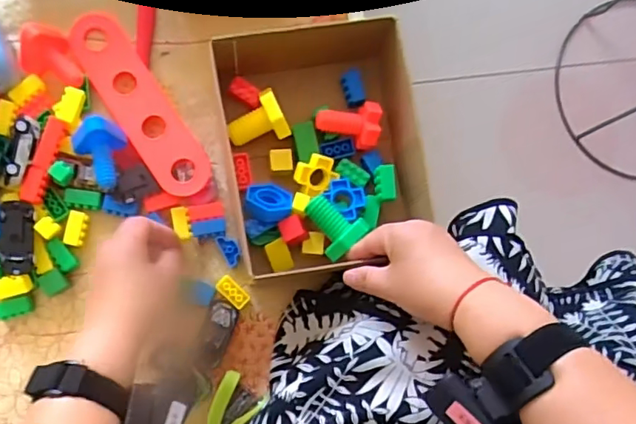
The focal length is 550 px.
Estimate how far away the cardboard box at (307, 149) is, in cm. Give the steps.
Edges: (306, 27), (340, 269)
True span ~ 22.4 cm
Apparent span = sqrt((340 - 306)**2 + (269 - 27)**2) = 244 px
Distance from the camera = focal length * true span / apparent span = 550 * 22.4 / 244 = 50.5 cm
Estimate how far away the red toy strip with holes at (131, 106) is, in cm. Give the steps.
Edges: (80, 16), (198, 193)
True span ~ 20.3 cm
Apparent span = sqrt((198 - 80)**2 + (193 - 16)**2) = 213 px
Distance from the camera = focal length * true span / apparent span = 550 * 20.3 / 213 = 52.4 cm
